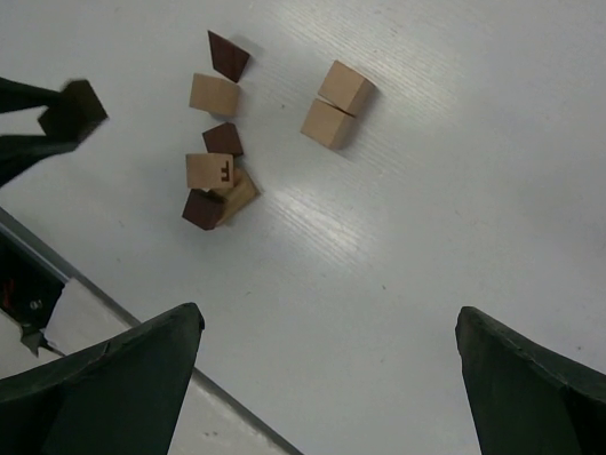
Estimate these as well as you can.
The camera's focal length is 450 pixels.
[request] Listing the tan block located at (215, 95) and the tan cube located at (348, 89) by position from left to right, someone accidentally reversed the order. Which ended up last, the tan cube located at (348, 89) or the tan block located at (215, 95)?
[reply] the tan block
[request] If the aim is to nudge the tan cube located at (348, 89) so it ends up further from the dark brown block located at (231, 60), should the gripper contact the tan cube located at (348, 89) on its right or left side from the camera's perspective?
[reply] left
